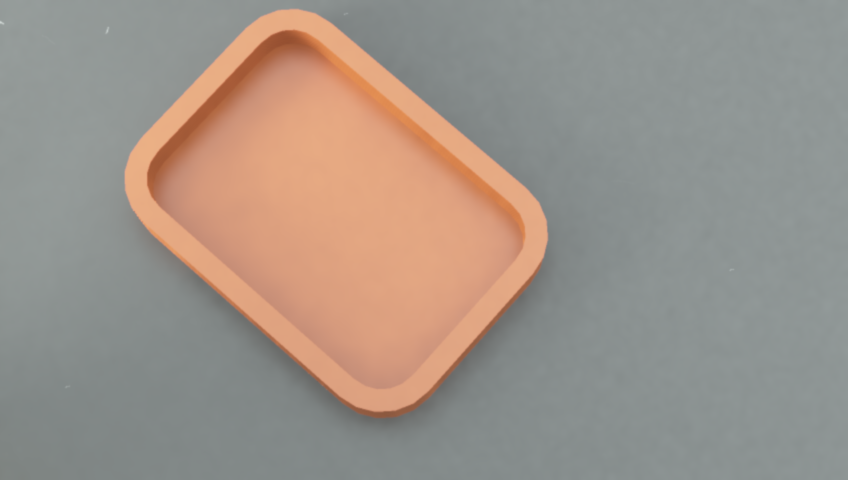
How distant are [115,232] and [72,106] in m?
0.05

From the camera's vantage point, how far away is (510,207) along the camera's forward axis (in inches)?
22.12

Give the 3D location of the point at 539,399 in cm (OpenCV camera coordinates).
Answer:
(3.7, 5.1, 56.0)

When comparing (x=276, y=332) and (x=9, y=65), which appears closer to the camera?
(x=276, y=332)

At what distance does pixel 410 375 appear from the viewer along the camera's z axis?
0.56 meters

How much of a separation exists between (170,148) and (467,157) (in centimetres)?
9.6

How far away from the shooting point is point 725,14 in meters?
0.59

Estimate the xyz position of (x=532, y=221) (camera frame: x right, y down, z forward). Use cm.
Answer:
(3.4, -0.6, 55.6)

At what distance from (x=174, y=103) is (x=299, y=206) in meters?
0.05

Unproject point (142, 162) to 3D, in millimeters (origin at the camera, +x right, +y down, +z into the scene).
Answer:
(-90, -25, 561)

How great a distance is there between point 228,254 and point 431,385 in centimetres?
8.0

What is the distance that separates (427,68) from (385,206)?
50mm

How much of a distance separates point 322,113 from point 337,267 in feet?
0.17

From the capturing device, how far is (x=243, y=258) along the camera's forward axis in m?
0.57

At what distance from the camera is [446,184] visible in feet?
1.88

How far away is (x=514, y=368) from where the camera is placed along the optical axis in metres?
0.56

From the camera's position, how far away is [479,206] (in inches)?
22.46

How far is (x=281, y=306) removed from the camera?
1.849 ft

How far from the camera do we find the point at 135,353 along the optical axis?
1.849 ft
